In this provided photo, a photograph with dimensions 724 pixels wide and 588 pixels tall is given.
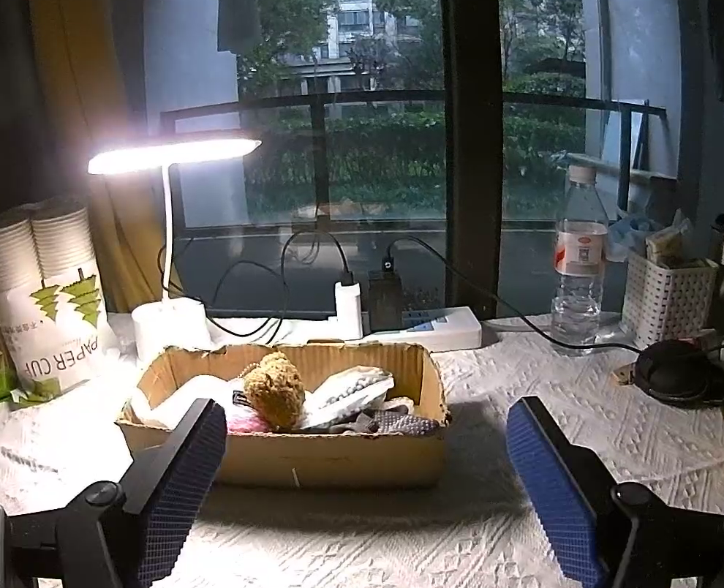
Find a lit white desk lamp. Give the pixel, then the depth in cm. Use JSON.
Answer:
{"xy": [172, 153], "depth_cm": 34.9}

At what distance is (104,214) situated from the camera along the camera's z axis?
1.786ft

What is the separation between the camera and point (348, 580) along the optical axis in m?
0.256

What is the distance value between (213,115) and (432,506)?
1.948ft

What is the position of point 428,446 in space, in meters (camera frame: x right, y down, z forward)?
(0.048, 0.110, 0.309)

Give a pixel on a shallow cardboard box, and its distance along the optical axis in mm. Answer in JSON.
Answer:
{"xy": [328, 460], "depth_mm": 316}

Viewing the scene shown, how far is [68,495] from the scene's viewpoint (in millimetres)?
303

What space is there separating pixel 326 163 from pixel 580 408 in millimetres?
479

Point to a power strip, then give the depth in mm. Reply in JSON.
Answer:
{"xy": [433, 323], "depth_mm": 560}

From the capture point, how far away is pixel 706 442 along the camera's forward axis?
1.038ft

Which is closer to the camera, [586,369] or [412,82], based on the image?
[586,369]

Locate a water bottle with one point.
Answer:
(580,254)

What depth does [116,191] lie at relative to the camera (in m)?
0.539

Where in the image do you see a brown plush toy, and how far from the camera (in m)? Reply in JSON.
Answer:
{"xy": [273, 388], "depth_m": 0.338}

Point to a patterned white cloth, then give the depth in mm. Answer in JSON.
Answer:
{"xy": [348, 392], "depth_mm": 359}

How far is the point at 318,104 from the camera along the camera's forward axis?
61.7 centimetres

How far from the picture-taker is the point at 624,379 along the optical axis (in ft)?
1.409

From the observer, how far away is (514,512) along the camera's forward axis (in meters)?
0.298

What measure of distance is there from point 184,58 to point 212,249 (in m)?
0.306

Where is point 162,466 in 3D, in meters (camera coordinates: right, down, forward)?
(-0.043, 0.037, 0.086)

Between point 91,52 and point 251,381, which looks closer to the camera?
point 251,381

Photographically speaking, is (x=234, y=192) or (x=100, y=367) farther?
(x=234, y=192)

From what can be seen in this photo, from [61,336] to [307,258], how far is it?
1.268 ft
